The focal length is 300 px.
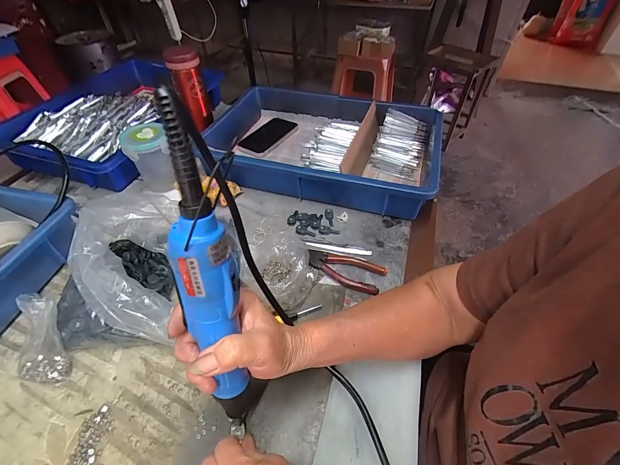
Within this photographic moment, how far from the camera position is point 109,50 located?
5.916ft

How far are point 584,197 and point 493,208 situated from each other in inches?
49.39

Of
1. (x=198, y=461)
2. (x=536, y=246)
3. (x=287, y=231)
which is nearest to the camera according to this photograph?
(x=536, y=246)

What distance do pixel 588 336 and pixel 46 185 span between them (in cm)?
78.4

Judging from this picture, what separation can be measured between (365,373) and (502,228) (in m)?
1.169

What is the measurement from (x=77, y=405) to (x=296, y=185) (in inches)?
15.60

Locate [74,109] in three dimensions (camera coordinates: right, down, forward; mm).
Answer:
(-495, -258, 627)

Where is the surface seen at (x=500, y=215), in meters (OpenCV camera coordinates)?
(0.814, -0.071, 1.278)

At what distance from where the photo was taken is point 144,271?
0.424 m

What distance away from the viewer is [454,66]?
4.696 feet

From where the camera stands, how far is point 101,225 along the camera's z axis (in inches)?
15.66

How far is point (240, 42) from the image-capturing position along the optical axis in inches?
75.03

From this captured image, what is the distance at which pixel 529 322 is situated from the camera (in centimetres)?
21.7

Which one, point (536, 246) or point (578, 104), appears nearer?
point (536, 246)

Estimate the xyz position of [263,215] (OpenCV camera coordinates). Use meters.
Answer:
(-0.082, -0.029, 0.520)

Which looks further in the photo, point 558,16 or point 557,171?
point 558,16

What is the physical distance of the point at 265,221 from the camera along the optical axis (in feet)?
1.671

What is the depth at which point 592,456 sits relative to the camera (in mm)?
166

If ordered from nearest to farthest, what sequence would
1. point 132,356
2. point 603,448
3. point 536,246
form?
point 603,448, point 536,246, point 132,356

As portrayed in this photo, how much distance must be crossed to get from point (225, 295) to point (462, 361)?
0.264 m

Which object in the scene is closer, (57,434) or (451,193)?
(57,434)

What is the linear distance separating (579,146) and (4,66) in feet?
9.143

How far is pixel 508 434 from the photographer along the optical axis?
21.7cm
